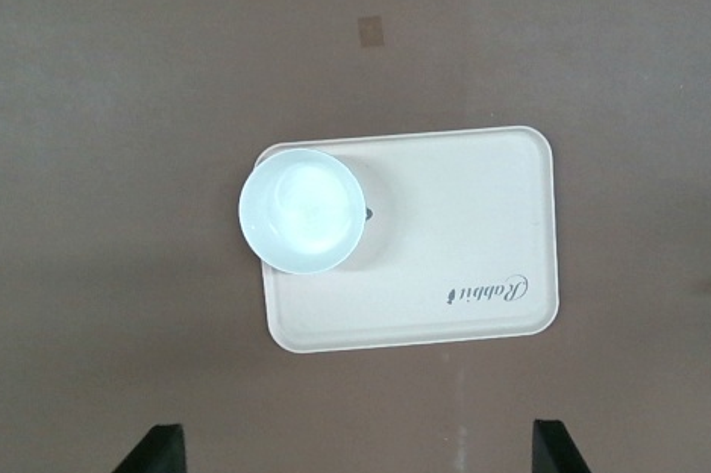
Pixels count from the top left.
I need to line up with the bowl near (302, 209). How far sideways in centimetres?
My estimate is 8.7 cm to the left.
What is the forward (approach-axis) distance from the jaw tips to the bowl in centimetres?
43.0 cm from the fingertips.
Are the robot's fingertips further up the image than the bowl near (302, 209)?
No.
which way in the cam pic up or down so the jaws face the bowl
Head up to aim at the bowl.
